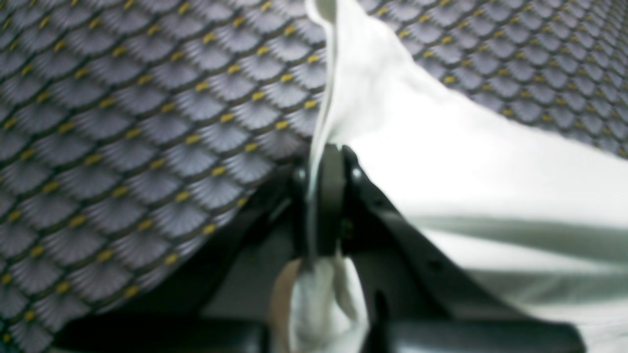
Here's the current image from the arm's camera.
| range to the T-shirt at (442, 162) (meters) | 0.190 |
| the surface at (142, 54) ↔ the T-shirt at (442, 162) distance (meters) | 0.231 |
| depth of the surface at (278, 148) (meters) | 0.194 |
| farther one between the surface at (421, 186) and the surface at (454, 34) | surface at (454, 34) |
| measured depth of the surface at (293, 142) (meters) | 0.197 |
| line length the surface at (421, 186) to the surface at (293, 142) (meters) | 0.096 |
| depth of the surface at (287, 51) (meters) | 0.211 |
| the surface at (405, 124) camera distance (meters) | 0.192 |
